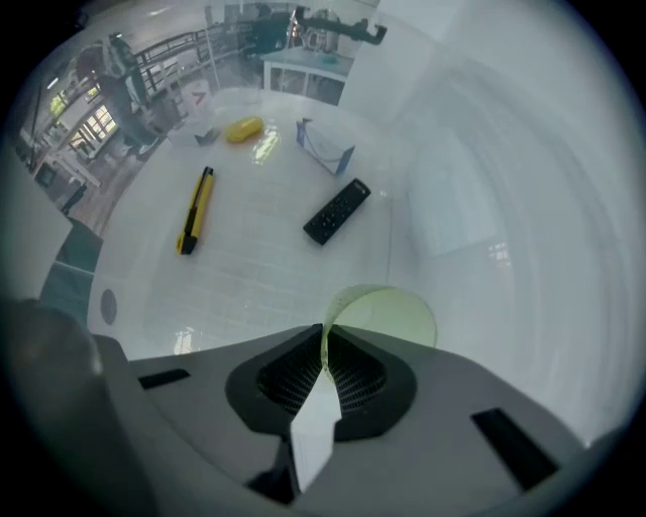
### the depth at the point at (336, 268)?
roughly 248 mm

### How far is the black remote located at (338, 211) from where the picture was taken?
roughly 265 mm

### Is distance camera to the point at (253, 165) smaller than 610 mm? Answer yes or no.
yes

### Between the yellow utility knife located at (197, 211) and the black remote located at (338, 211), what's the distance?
roughly 255 mm

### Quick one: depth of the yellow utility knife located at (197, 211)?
roughly 220 mm

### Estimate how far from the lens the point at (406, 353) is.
roughly 63 mm

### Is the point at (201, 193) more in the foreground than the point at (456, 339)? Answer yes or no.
yes

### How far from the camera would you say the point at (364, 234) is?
roughly 273 mm

